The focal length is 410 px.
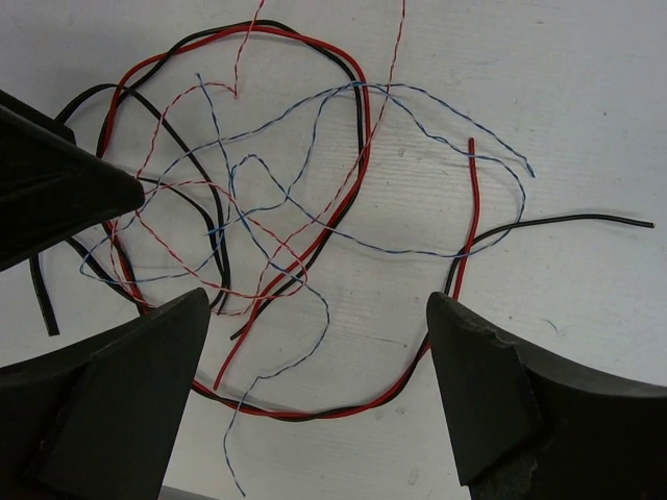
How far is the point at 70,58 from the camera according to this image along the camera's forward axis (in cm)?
29.7

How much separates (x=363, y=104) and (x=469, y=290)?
0.143m

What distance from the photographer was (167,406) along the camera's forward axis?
0.114 meters

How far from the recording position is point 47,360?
82 millimetres

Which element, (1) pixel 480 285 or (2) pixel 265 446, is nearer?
(1) pixel 480 285

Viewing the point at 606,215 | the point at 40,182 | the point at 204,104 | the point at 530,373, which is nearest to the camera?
the point at 530,373

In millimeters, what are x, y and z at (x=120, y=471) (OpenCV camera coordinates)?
(-47, 48, 89)

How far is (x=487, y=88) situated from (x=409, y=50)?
0.183ft

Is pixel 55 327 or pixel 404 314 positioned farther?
pixel 55 327

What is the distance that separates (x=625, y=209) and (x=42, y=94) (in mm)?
417

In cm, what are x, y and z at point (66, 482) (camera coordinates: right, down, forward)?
(-4.9, 4.2, 7.4)

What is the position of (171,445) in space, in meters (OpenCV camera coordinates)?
(-0.047, 0.055, 0.117)

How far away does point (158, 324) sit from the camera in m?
0.109

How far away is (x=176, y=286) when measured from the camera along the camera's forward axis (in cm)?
30.6

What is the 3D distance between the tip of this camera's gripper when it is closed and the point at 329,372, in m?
0.162

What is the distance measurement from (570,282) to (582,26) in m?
0.159

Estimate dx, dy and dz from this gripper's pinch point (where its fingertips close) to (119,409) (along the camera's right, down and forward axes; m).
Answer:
(-0.041, 0.017, -0.060)

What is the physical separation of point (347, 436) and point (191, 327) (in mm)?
209

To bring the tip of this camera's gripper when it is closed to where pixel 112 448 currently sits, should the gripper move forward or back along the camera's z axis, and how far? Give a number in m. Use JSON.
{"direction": "back", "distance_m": 0.063}

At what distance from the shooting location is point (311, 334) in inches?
11.62

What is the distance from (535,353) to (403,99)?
217mm

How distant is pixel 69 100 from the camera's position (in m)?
0.302

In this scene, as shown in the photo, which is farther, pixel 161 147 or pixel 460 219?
pixel 161 147

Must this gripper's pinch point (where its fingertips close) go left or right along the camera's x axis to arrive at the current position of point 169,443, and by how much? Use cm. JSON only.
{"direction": "left", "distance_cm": 4.1}

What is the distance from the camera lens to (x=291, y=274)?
0.291 m

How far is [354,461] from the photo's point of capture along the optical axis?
0.302 metres

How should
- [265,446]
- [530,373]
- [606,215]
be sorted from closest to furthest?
[530,373]
[606,215]
[265,446]
